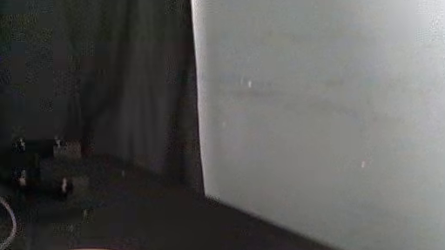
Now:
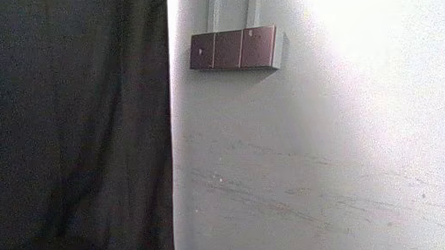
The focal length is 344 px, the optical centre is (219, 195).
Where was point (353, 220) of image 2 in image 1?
[405, 105]
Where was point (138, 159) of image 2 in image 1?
[158, 67]
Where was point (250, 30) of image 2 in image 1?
out of view
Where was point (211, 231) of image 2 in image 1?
[240, 143]
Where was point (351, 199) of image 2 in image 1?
[404, 79]
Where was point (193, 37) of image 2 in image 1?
out of view
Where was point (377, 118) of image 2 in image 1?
out of view
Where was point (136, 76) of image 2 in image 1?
out of view
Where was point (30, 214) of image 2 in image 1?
[49, 125]
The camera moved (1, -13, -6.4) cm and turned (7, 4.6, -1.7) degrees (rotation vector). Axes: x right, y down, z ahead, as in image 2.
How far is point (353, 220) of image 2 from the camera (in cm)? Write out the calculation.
Same point in image 1: (405, 105)
Lens distortion: small
Corrected for the turn = (405, 105) rotated by (-7, -4.6, 1.7) degrees = (369, 156)
Parallax in y = 156 - 220 = -64 px
Pixels from centre = 156 - 195 = -39 px
Depth = (focal length * move down - pixels from centre * move ahead) / parallax = (344 * (-13) - (-39) * (-6.4)) / (-64) = (-4472 - 249.6) / (-64) = -4721.6 / (-64) = 73.8 cm
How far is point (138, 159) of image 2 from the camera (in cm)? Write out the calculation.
Same point in image 1: (158, 67)
Lens distortion: small
Corrected for the turn = (158, 67) rotated by (-7, -4.6, 1.7) degrees = (135, 109)
Parallax in y = 109 - 159 = -50 px
Pixels from centre = 109 - 195 = -86 px
Depth = (focal length * move down - pixels from centre * move ahead) / parallax = (344 * (-13) - (-86) * (-6.4)) / (-50) = (-4472 - 550.4) / (-50) = -5022.4 / (-50) = 100.4 cm
